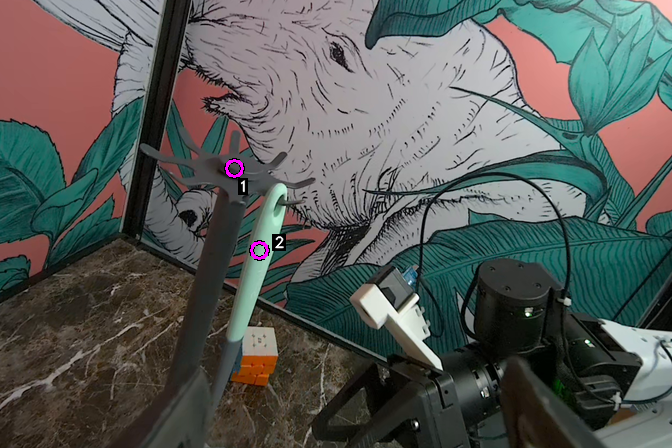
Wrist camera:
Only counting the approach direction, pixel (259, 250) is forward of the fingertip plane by 11.1 centimeters.
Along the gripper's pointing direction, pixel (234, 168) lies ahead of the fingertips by 12.9 centimeters.
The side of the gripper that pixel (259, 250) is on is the left.
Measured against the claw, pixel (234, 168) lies left.
